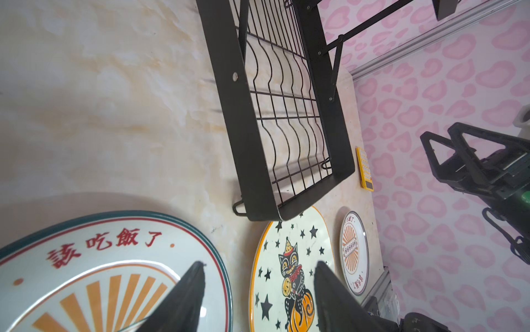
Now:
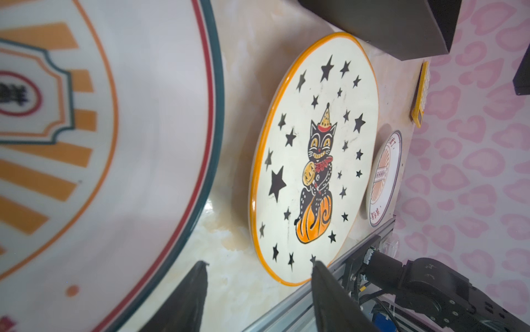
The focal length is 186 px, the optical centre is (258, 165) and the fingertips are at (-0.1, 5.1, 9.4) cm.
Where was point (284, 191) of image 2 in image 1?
[272, 309]
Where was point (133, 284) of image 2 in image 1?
out of view
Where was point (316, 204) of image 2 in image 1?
[298, 304]
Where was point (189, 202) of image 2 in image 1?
out of view
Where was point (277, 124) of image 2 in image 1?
[257, 276]
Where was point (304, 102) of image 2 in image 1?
[271, 250]
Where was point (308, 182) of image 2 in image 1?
[287, 292]
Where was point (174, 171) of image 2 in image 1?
out of view
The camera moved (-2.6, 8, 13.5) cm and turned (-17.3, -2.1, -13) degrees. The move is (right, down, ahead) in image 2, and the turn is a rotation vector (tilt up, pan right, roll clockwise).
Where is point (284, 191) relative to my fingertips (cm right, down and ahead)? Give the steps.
Match in image 1: (272, 309)
Lens distortion: small, but non-square pixels can throw off triangulation
Estimated depth ≈ 15.8 cm
Right of the camera = (x - centre x) * depth / focal length = (284 - 258) * 15.8 / 186 = 2.2 cm
Down from the camera = (y - centre y) * depth / focal length = (191 - 165) * 15.8 / 186 = 2.2 cm
From the fingertips = (right, down, depth) - fingertips = (2.2, 2.2, 15.8) - (-0.1, 5.1, 9.4) = (2.3, -2.9, 6.4) cm
Between the fingers? no
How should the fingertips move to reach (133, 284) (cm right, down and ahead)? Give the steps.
Match in image 1: out of view, so can't triangulate
Estimated depth ≈ 8.4 cm
Right of the camera ≈ -5.7 cm
Down from the camera ≈ 5.0 cm
From the fingertips = (right, down, depth) - fingertips = (-5.7, 5.0, 8.4) - (-0.1, 5.1, 9.4) = (-5.6, -0.1, -1.0) cm
Between the fingers? no
